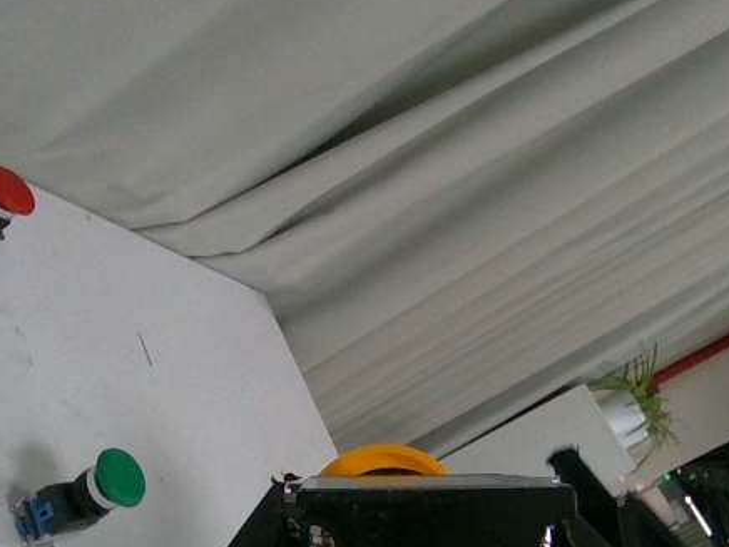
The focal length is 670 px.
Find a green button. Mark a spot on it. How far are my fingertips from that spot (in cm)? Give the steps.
Where the fingertips would meet: at (406, 486), depth ≈ 10.2 cm
Green button: at (119, 477), depth ≈ 39.9 cm
Ahead = object depth - fingertip depth = 39.9 - 10.2 = 29.7 cm
Right of the fingertips ≈ -14.6 cm
Down from the fingertips ≈ 5.8 cm
Straight-line distance = √(ahead² + right² + down²) = √(29.7² + (-14.6)² + 5.8²) = 33.6 cm
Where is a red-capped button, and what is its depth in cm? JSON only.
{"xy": [7, 186], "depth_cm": 44.8}
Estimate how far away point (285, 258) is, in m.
0.919
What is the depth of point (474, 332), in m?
1.334
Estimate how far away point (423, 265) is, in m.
1.055
